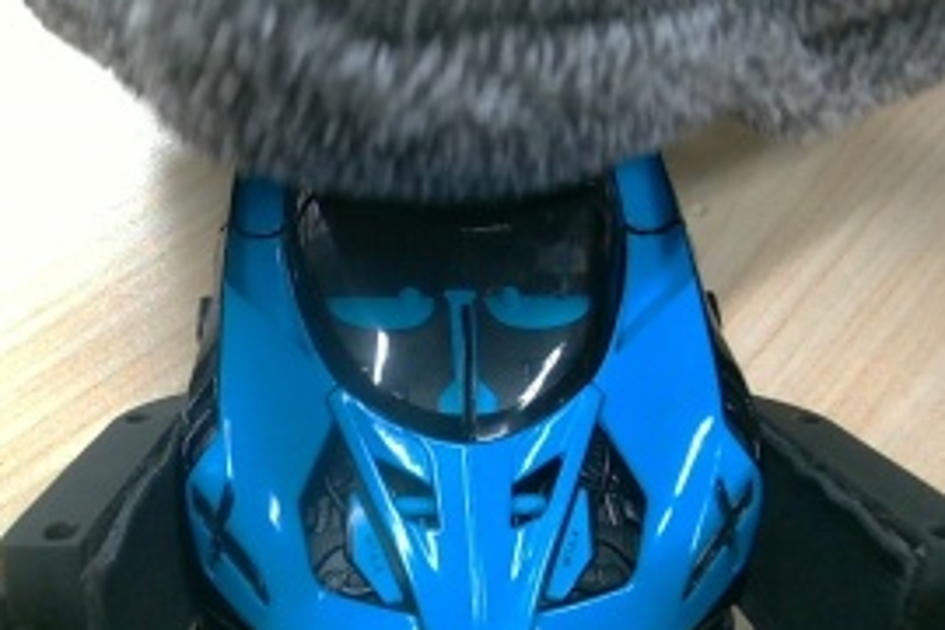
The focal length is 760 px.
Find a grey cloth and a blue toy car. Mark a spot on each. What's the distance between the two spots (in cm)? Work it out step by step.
Grey cloth: at (432, 89), depth ≈ 8.1 cm
Blue toy car: at (474, 477), depth ≈ 7.7 cm
Gap in the image plane ≈ 4.1 cm
Depth gap = 8.1 − 7.7 = 0.4 cm
Distance = √(gap in the image plane² + depth gap²) = √(4.1² + 0.4²) = 4.1 cm
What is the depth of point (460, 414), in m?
0.08
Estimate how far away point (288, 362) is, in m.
0.08
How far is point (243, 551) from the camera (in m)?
0.07
